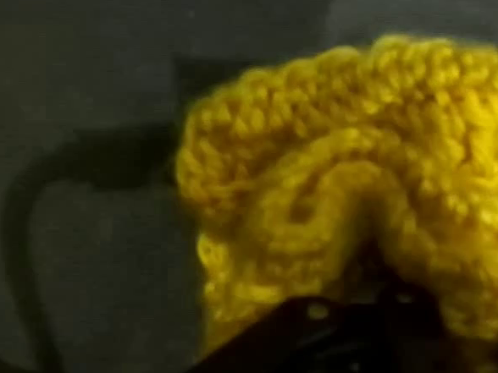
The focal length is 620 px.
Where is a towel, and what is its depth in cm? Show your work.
Location: (432, 115)
Edges: (430, 39), (441, 313)
Span in the image = √((441 − 430)² + (313 − 39)²) = 274 px
Physical span ≈ 5.8 cm
Distance from the camera = focal length × physical span / span in the image = 620 × 5.8 / 274 = 13.1 cm
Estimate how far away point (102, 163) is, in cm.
15.0
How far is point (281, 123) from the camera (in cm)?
13.4
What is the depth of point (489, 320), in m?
0.123
